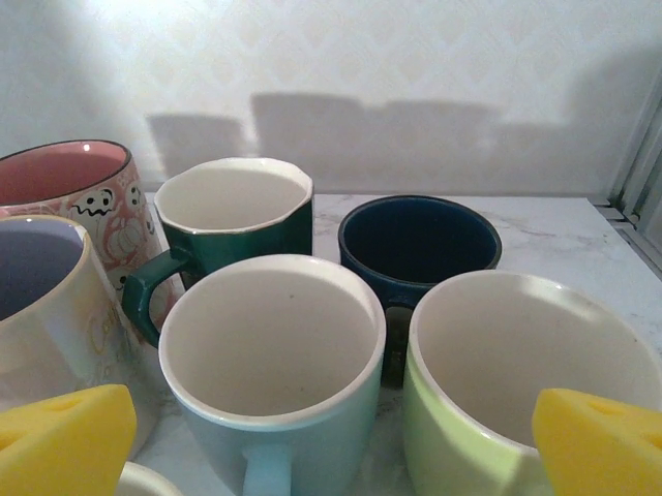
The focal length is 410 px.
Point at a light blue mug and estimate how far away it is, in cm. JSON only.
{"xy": [269, 352], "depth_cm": 20.6}
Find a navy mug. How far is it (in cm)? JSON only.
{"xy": [419, 243], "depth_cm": 27.3}
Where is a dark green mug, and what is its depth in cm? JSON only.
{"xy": [233, 206], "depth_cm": 24.2}
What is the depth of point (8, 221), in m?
0.19
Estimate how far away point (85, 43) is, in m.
0.41
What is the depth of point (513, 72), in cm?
39.8
